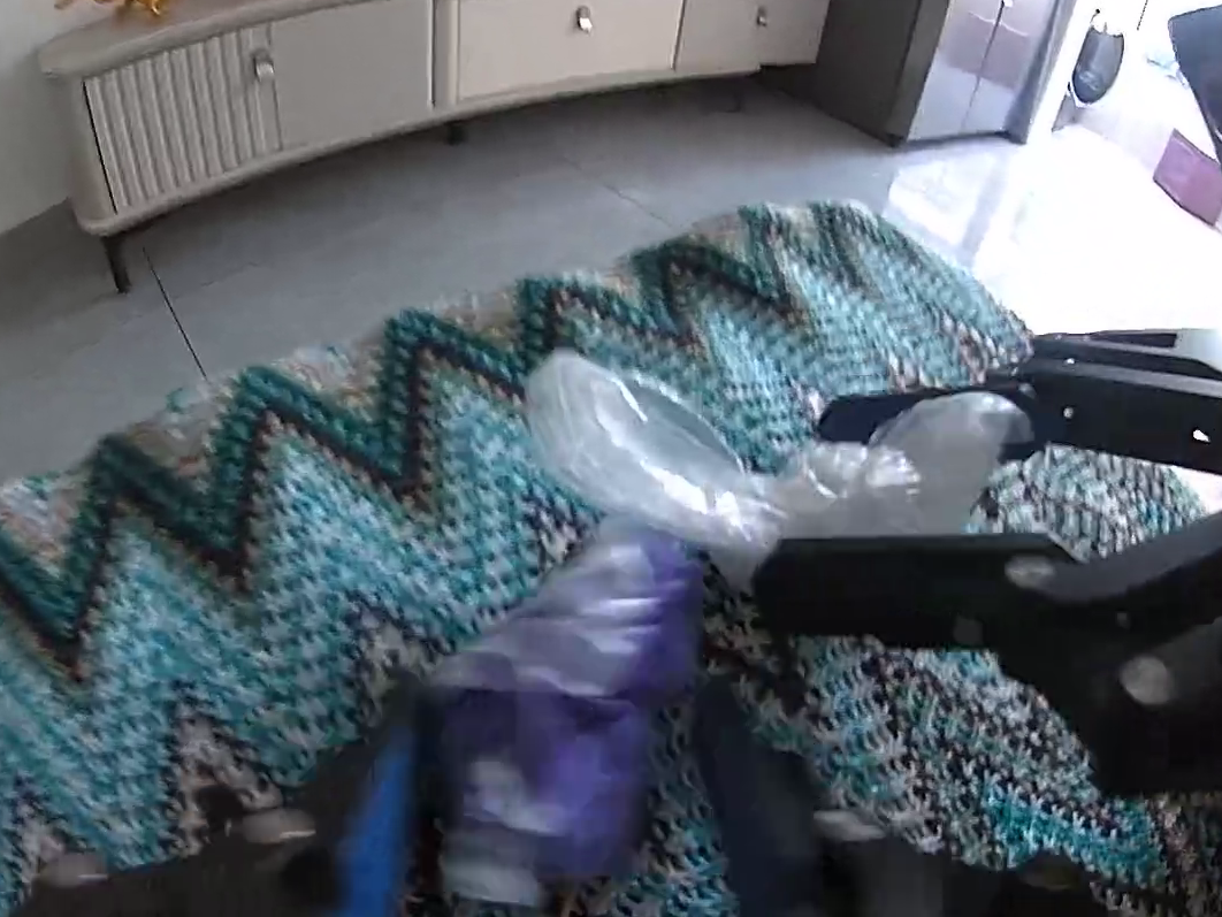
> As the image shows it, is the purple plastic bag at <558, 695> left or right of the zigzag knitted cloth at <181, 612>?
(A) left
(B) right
B
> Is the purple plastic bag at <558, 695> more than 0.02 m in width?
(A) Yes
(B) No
A
